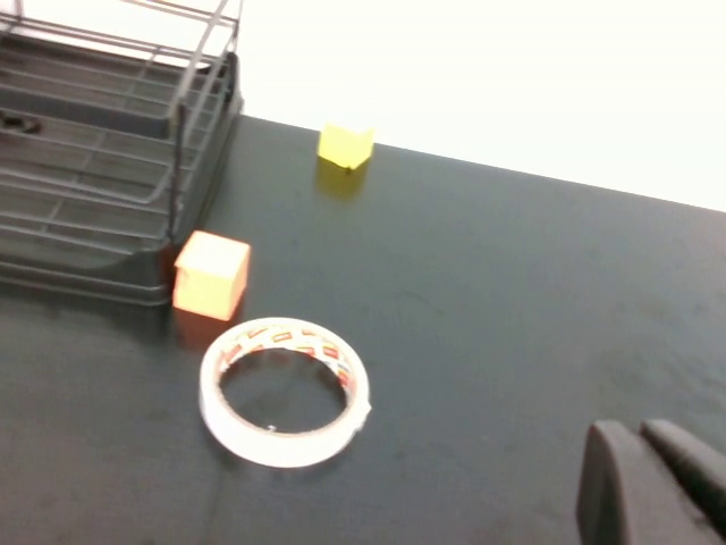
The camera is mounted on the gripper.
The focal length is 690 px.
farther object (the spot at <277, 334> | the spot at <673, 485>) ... spot at <277, 334>
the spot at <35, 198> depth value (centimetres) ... 47
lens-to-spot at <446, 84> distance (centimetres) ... 66
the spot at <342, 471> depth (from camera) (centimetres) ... 38
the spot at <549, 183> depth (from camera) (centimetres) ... 66
